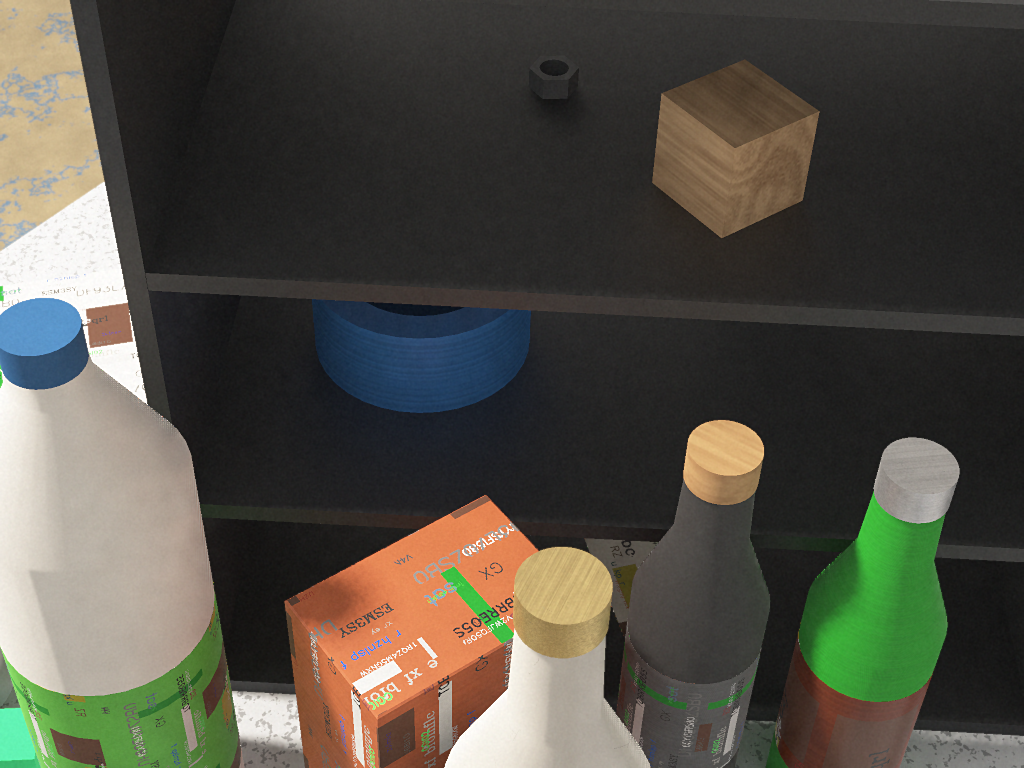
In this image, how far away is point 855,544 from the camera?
0.66 metres

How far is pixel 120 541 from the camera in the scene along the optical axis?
1.893 feet

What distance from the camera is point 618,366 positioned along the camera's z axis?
78.4 centimetres

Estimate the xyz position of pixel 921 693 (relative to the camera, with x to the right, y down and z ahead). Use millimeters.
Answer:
(177, 134, 693)

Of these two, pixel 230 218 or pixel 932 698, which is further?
pixel 932 698

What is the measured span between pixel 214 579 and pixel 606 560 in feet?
0.70

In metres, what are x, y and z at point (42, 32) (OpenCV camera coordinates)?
(-0.721, -0.540, 2.454)

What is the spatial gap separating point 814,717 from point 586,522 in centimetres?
13.2

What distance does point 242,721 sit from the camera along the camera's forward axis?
802 mm

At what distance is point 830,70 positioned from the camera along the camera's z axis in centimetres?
73.3

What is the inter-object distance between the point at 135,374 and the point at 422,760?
1.103ft

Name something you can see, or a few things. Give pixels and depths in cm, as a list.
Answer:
- block (733,147): 61.3 cm

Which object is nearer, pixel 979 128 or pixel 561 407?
pixel 979 128

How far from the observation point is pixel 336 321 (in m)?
0.74

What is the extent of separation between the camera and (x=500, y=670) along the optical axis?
24.70 inches

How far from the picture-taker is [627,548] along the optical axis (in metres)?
0.88

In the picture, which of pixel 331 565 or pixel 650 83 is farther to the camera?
pixel 331 565

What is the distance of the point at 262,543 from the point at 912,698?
36.3cm
